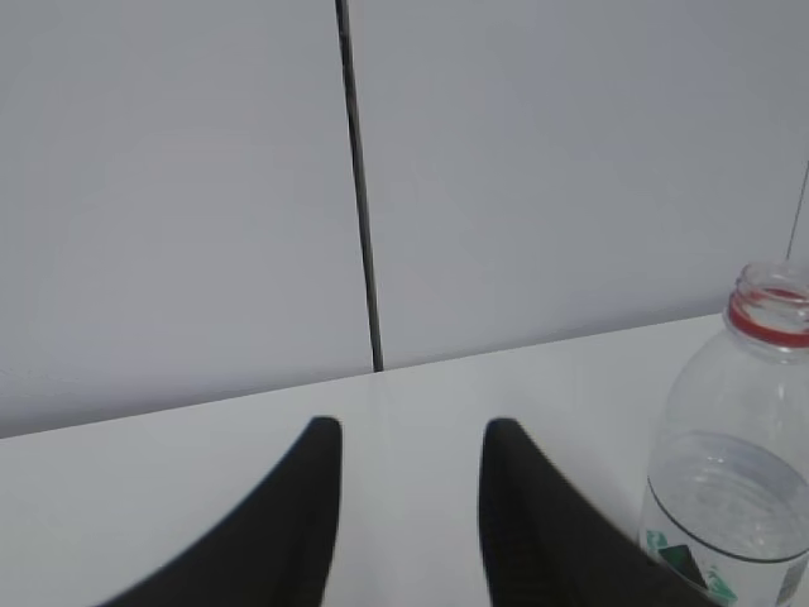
* **the bottle at pixel (726, 502) up/down from approach axis (gripper frame):** 8 centimeters down
* **the bottle at pixel (726, 502) lateral offset from jaws:** 11 centimeters right
* **fingers to the bottle at pixel (726, 502) forward along the gripper's pointing direction:** 8 centimeters
